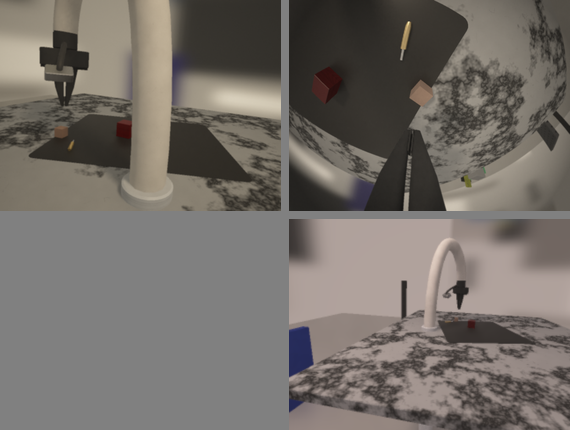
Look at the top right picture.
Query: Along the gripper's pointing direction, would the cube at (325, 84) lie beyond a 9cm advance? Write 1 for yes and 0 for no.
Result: 0
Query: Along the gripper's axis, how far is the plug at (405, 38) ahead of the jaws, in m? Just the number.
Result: 0.077
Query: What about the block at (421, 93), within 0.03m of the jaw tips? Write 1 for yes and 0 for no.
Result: 0
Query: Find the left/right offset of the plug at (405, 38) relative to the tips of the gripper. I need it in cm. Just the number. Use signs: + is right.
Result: -1.3
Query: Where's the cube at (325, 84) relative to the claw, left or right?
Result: left
